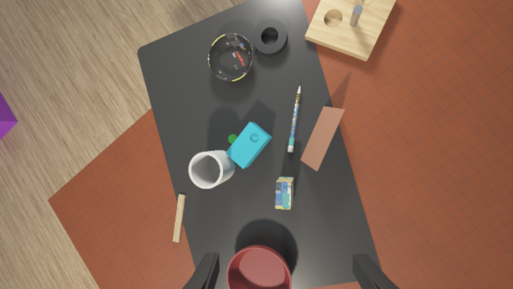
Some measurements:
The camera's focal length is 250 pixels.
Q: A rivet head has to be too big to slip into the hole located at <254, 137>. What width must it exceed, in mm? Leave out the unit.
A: 17
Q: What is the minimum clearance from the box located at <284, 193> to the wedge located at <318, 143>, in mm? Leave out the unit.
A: 35
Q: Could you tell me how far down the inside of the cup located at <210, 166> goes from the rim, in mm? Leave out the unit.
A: 66
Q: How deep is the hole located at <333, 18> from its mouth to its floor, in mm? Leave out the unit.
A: 12
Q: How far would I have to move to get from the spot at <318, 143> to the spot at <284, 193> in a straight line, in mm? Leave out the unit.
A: 103
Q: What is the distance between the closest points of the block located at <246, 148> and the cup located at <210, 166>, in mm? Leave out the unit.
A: 5
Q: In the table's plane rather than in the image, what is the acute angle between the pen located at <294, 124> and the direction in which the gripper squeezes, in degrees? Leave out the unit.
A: 81
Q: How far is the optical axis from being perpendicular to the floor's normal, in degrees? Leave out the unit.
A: 77
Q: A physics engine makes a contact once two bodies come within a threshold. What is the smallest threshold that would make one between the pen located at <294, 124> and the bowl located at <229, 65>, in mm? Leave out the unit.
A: 95
